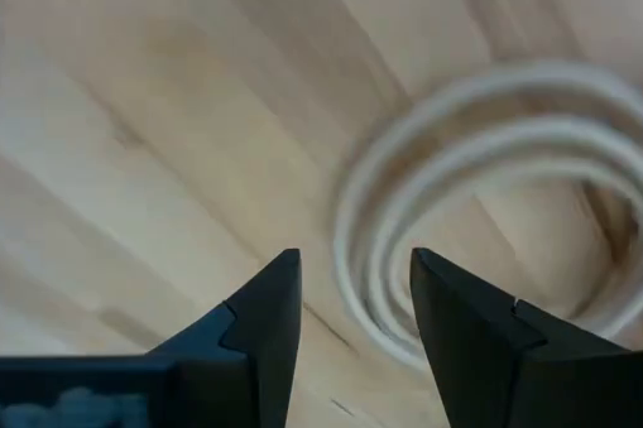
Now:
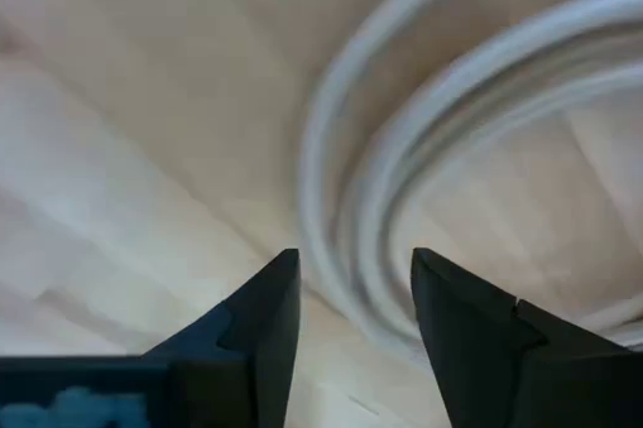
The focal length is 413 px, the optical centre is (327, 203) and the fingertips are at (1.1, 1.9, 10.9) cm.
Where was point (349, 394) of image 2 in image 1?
[330, 397]
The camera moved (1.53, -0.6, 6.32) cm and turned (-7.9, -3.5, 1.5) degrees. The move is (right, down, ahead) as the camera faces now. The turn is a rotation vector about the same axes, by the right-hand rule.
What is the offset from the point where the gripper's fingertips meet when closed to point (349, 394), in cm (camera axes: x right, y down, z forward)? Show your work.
Match in image 1: (330, 397)
Lens distortion: small
Without the rotation = (330, 397) rotated by (7.9, 3.5, -1.5) degrees = (359, 331)
Shift in y = 331 - 394 = -63 px
Pixels from centre = 331 - 203 = 128 px
Depth = (focal length * move down - pixels from centre * move ahead) / shift = (413 * (-0.6) - 128 * 6.32) / (-63) = (-247.8 - 808.96) / (-63) = -1056.76 / (-63) = 16.8 cm
Right of the camera = (x - centre x) * depth / focal length = (349 - 327) * 16.8 / 413 = 0.9 cm
Down from the camera = (y - centre y) * depth / focal length = (394 - 203) * 16.8 / 413 = 7.8 cm
Offset = (right, down, depth) - fingertips = (0.9, 7.8, 16.8) - (1.1, 1.9, 10.9) = (-0.2, 5.9, 5.9) cm
Would closing now pinch that exact spot? no
